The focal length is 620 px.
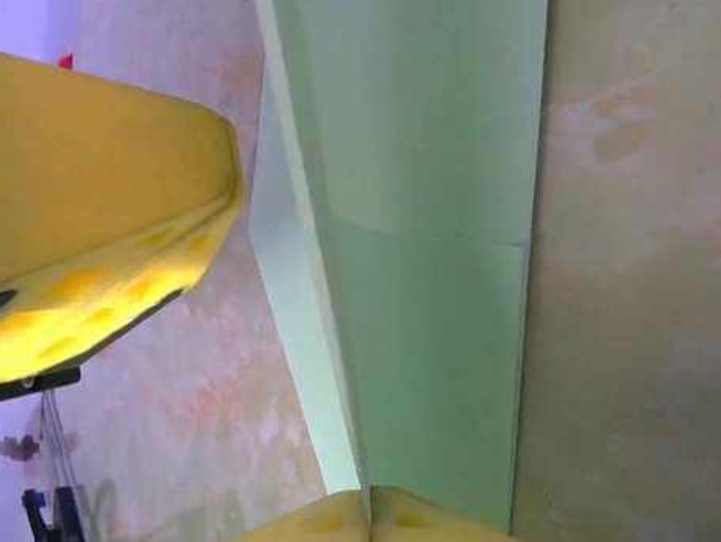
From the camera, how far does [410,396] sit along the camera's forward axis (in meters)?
0.10

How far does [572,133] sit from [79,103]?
0.220 ft

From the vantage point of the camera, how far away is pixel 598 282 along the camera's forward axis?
7.6 centimetres

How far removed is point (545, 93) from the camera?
8.4cm

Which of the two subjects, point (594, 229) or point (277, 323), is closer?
point (594, 229)

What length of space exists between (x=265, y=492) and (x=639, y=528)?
10.9 cm

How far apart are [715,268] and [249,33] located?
0.15 metres

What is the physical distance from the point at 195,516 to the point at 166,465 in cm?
4.0

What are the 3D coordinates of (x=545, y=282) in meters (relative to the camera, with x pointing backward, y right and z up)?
(-0.083, 0.025, -0.002)

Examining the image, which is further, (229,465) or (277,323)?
(229,465)

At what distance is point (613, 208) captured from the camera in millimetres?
75

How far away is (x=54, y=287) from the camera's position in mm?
88

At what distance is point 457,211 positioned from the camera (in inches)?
3.63

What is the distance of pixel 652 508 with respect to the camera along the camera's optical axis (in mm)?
69

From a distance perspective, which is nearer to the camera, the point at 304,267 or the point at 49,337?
the point at 49,337

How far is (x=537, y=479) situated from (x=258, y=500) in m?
0.10

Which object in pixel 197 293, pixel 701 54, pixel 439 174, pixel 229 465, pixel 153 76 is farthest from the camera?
pixel 153 76

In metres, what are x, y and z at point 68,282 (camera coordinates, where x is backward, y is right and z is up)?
(-0.089, -0.043, -0.002)

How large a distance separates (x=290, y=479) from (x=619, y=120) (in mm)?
110

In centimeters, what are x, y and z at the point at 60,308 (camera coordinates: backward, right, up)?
(-9.6, -4.7, -0.6)

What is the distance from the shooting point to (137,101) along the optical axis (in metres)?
0.09

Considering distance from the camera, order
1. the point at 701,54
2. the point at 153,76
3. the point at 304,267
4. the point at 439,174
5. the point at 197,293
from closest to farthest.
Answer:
the point at 701,54
the point at 439,174
the point at 304,267
the point at 197,293
the point at 153,76

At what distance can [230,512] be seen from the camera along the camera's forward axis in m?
0.18
